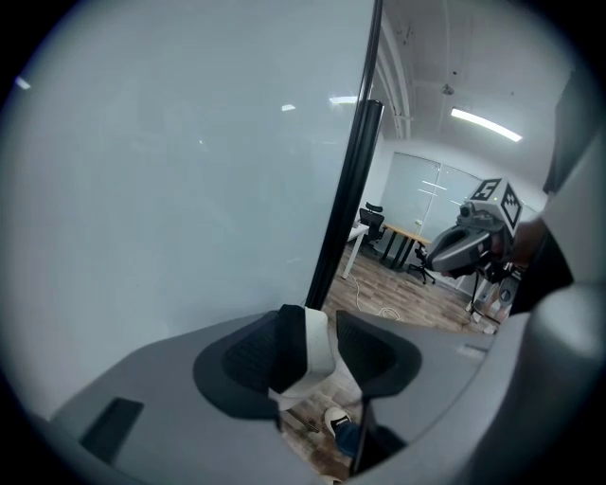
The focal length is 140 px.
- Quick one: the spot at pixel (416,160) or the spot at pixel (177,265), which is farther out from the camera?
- the spot at pixel (416,160)
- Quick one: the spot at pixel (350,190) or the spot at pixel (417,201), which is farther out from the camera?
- the spot at pixel (417,201)
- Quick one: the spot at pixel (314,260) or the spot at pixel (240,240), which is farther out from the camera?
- the spot at pixel (314,260)
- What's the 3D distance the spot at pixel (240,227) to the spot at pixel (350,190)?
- My estimate is 0.113 m.
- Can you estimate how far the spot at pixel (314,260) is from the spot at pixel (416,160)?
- About 3.601 m.
